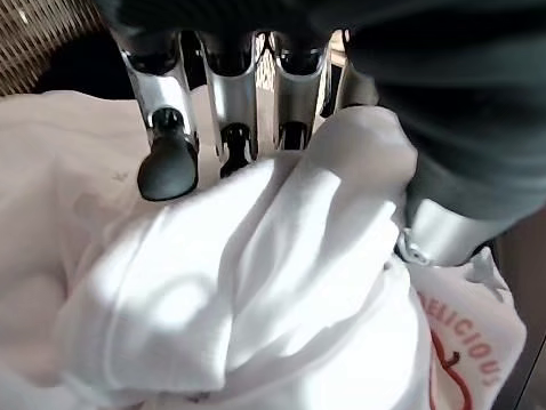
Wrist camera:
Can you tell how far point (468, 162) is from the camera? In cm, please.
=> 8.6 centimeters or so.
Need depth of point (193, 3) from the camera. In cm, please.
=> Approximately 8.1 centimeters.
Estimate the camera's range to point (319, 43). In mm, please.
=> Close to 125 millimeters.
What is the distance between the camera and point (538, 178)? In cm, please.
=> It's roughly 8.2 centimeters from the lens.
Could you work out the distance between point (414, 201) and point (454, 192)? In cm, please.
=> I get 1.5 centimeters.
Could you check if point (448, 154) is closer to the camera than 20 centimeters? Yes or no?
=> Yes.
